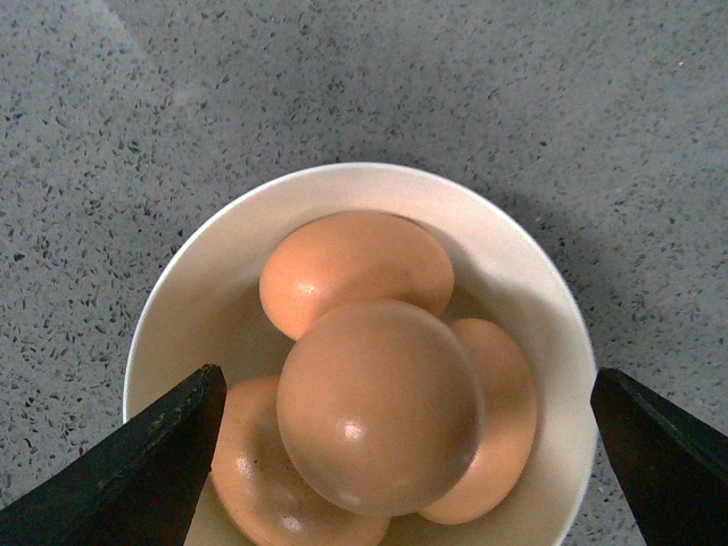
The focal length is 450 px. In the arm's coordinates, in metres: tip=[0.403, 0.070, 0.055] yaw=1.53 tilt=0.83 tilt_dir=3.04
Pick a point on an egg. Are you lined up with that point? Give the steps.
Egg: at (382, 403)
Where the gripper would land if lowered vertically: (400, 380)
Error right in the picture ≈ -0.007 m
Error up in the picture ≈ -0.005 m
Picture right, in the arm's axes = (cos(yaw), sin(yaw)) = (cos(1.53), sin(1.53)) = (0.041, 0.999)
Picture up, in the arm's axes = (-sin(yaw), cos(yaw)) = (-0.999, 0.041)
Move = error right × picture right + error up × picture up = -0.007 × (0.041, 0.999) + (-0.005) × (-0.999, 0.041) = (0.005, -0.007) m
Target = tip + move = (0.403, 0.070) + (0.005, -0.007) = (0.408, 0.063) m
Length of the move = √(0.005² + (-0.007)²) = 0.009 m
Lined up (within 0.02 m)? 0.009 < 0.02, so yes
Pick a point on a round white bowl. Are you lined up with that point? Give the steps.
Round white bowl: at (340, 188)
Where the gripper would land if lowered vertically: (400, 380)
Error right in the picture ≈ -0.015 m
Error up in the picture ≈ 0.053 m
Picture right, in the arm's axes = (cos(yaw), sin(yaw)) = (cos(1.53), sin(1.53)) = (0.041, 0.999)
Picture up, in the arm's axes = (-sin(yaw), cos(yaw)) = (-0.999, 0.041)
Move = error right × picture right + error up × picture up = -0.015 × (0.041, 0.999) + 0.053 × (-0.999, 0.041) = (-0.054, -0.013) m
Target = tip + move = (0.403, 0.070) + (-0.054, -0.013) = (0.349, 0.057) m
Length of the move = √((-0.054)² + (-0.013)²) = 0.056 m
Lined up (within 0.02 m)? 0.056 ≥ 0.02, so no
